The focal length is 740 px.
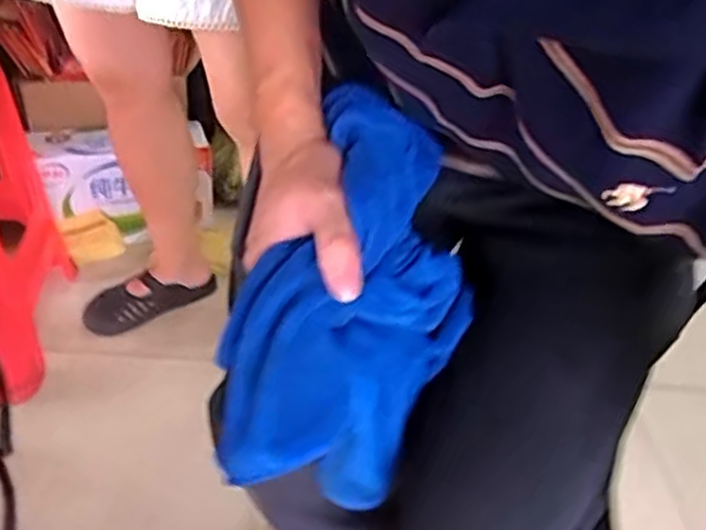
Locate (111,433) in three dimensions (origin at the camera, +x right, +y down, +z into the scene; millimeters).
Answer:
(-367, 256, 1119)

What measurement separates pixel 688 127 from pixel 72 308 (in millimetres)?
1273

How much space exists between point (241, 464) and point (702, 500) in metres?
1.040

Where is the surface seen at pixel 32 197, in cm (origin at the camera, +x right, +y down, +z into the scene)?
(-58.0, -12.2, 133.3)

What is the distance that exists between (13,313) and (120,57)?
42.8 centimetres

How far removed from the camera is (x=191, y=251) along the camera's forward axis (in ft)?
4.399

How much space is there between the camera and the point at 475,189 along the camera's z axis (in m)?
0.480

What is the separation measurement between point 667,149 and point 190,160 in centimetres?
109.1

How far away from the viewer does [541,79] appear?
270 mm

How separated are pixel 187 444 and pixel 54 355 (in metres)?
0.283

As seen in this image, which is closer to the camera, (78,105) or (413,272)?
(413,272)

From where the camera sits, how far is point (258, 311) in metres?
0.414

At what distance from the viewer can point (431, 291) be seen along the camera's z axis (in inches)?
18.03

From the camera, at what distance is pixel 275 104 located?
462mm

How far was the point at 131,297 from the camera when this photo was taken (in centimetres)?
126.6

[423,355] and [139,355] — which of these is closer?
[423,355]

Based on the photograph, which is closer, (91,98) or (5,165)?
(5,165)

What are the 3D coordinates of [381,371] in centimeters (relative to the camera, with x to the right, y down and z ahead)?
(1.8, 6.7, 45.8)

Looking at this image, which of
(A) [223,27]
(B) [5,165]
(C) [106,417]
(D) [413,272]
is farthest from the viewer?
(B) [5,165]

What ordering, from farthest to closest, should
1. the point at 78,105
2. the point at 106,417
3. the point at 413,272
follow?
the point at 78,105 → the point at 106,417 → the point at 413,272

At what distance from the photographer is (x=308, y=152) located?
45.5cm

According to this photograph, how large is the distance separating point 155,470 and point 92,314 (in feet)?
1.113

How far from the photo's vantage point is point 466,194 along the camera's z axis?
481mm
